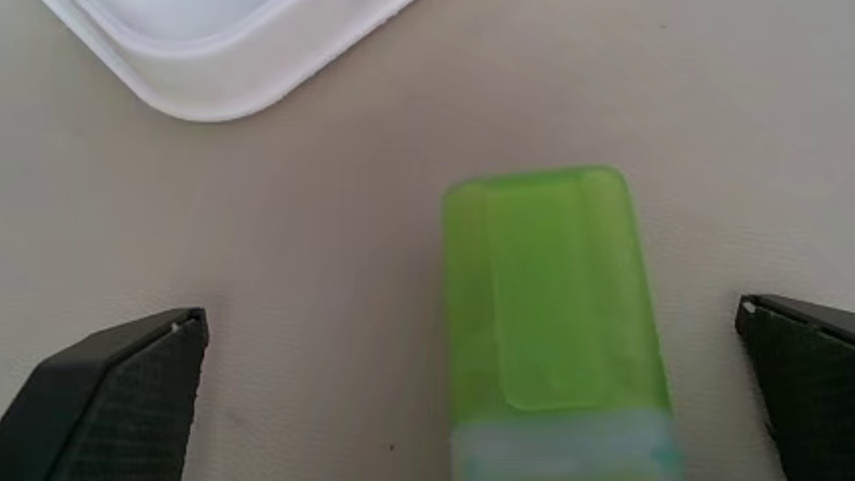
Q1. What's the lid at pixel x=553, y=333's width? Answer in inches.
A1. 0.9 in

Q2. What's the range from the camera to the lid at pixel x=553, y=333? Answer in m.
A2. 0.084 m

